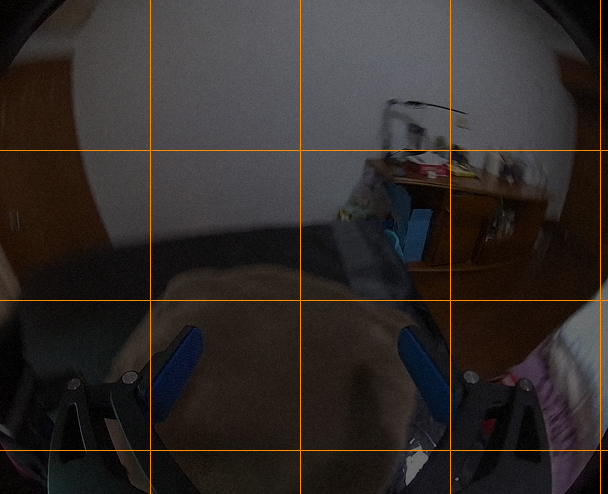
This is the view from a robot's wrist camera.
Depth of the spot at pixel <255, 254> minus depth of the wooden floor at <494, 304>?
-30.5 inches
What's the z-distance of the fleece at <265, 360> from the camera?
5.5 inches
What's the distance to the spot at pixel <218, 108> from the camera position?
46.6 inches
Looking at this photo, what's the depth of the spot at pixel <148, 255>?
15.9 inches
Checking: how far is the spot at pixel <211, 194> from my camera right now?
60.1 inches
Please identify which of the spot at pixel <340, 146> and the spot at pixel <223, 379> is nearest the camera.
the spot at pixel <223, 379>
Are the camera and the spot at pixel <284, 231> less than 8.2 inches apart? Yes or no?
no
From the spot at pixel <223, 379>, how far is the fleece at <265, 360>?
1.2 inches
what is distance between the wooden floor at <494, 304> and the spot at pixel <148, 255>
72.4 inches
